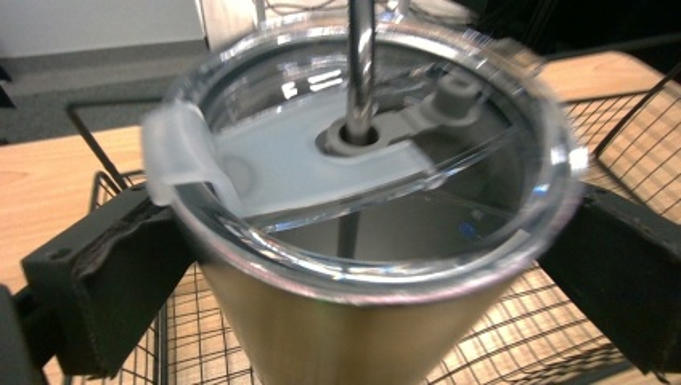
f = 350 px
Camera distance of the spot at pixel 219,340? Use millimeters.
198
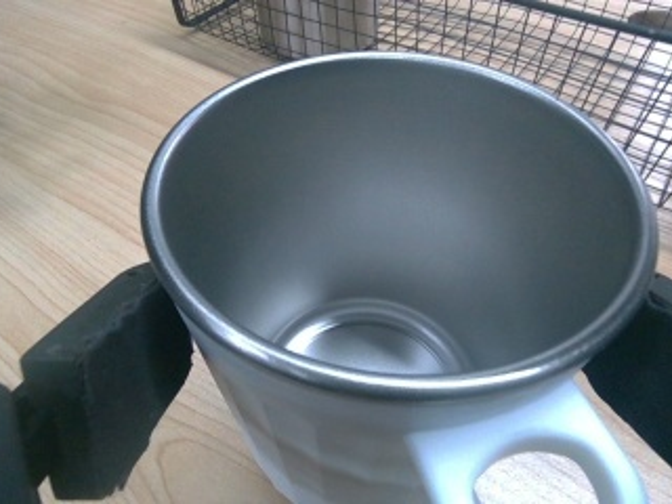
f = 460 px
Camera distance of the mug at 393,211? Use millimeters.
127
